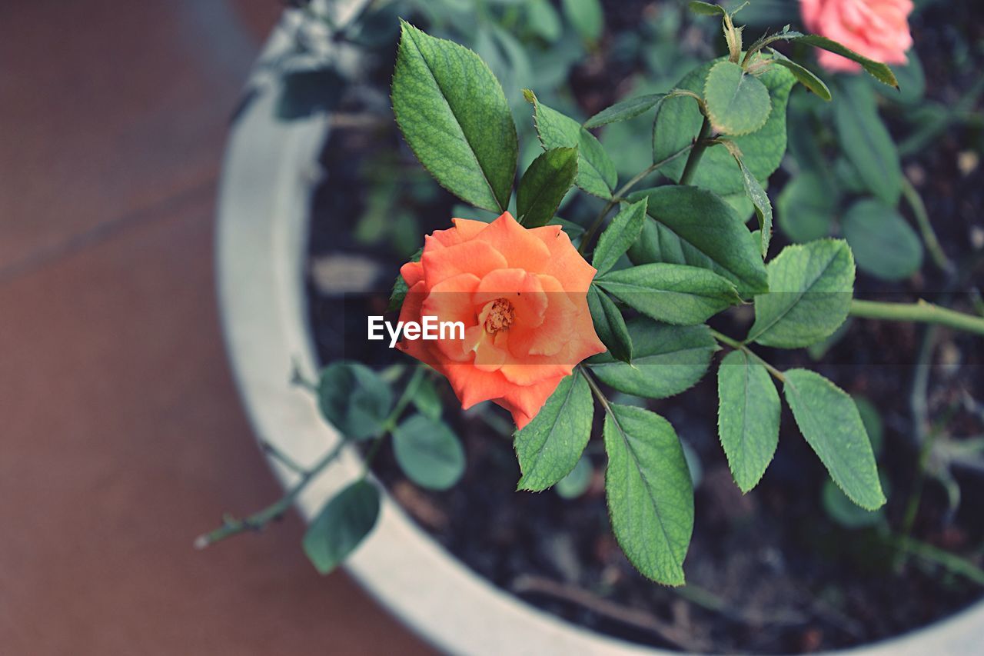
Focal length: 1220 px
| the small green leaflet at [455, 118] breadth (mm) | 27 |
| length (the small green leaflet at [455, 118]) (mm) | 54 |
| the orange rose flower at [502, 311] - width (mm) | 46 |
